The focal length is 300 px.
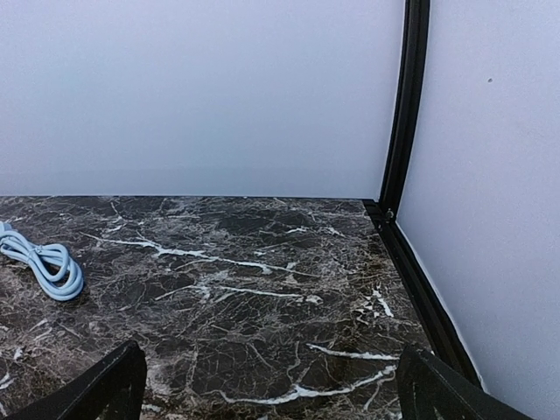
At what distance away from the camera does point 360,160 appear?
483mm

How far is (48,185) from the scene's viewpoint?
1.619 ft

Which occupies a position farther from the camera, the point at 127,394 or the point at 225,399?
the point at 225,399

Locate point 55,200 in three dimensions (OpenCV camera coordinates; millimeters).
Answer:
(-397, -18, 453)

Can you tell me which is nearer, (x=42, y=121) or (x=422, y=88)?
(x=422, y=88)

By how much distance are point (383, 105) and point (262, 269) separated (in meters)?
0.319

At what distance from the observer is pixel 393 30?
14.85 inches

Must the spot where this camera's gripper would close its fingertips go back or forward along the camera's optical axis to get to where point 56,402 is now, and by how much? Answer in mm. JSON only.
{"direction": "back", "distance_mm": 44}

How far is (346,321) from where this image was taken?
10.41 inches

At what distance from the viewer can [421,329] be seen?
25.0cm

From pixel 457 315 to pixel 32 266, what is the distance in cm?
51.4

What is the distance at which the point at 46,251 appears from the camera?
0.952 ft

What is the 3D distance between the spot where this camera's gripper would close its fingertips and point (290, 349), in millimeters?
159

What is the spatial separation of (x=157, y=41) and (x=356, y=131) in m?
0.343

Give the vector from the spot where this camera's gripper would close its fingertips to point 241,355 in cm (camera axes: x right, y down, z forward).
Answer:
(-2.5, 6.9, 13.7)

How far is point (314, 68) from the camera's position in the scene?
0.410 metres

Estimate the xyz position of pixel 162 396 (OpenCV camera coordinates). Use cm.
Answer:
(-8.4, 14.3, 19.0)

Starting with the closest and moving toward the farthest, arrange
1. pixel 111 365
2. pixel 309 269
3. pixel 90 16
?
pixel 111 365 → pixel 309 269 → pixel 90 16

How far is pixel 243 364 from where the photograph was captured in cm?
22.3

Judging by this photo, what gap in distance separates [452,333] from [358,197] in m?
0.302

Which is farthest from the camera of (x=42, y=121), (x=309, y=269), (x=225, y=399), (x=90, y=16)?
(x=42, y=121)

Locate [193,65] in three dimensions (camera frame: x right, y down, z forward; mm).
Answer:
(-117, -219, 405)

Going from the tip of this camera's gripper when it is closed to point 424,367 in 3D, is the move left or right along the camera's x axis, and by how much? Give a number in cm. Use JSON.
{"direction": "right", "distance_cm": 4.6}

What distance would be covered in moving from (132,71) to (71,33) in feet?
0.470

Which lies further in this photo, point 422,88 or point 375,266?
point 422,88

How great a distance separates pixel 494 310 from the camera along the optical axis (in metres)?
0.237

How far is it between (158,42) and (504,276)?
0.536 metres
